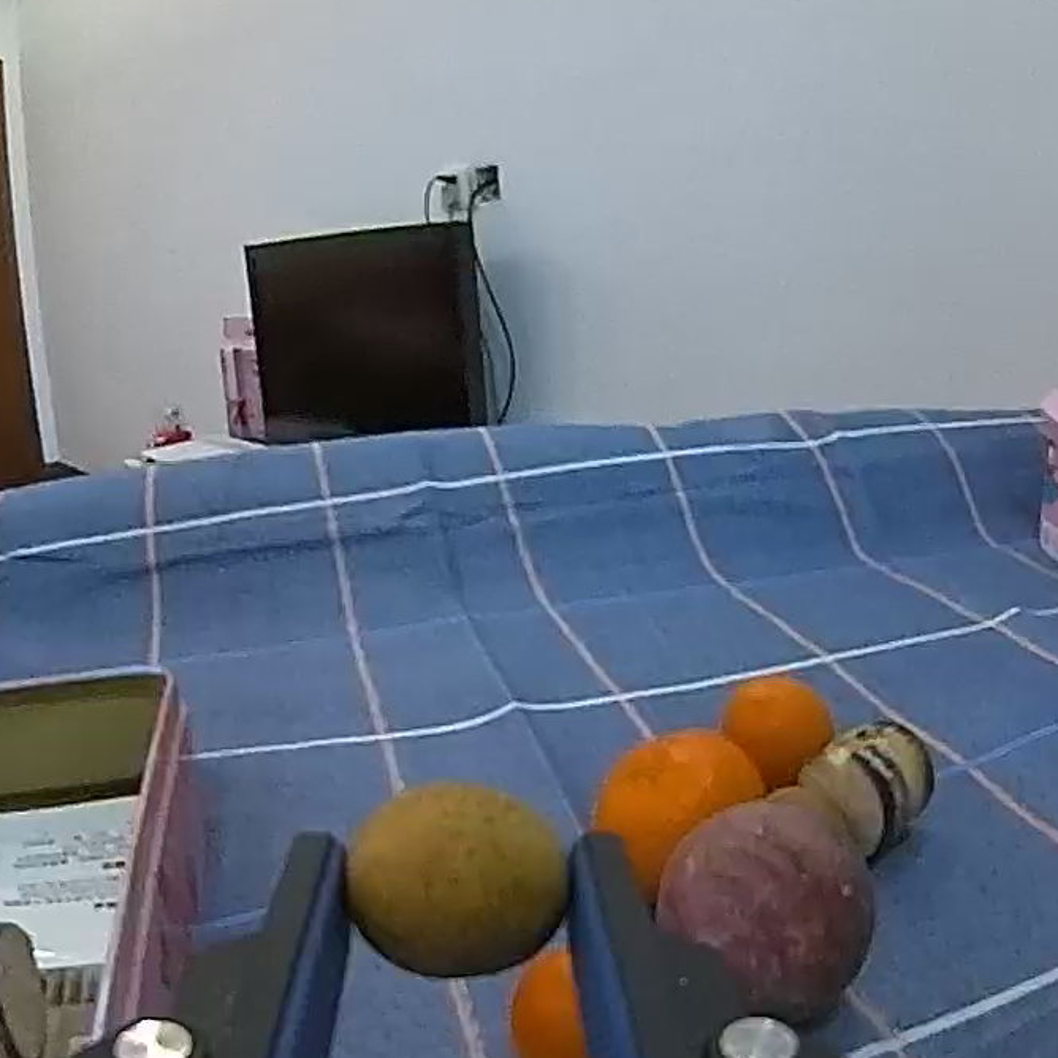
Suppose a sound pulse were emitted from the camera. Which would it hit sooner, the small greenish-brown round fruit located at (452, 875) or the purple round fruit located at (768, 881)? the small greenish-brown round fruit
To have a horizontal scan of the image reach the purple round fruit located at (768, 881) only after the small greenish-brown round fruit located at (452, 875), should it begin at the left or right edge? left
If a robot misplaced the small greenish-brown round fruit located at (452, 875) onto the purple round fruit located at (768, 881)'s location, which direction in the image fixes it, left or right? left
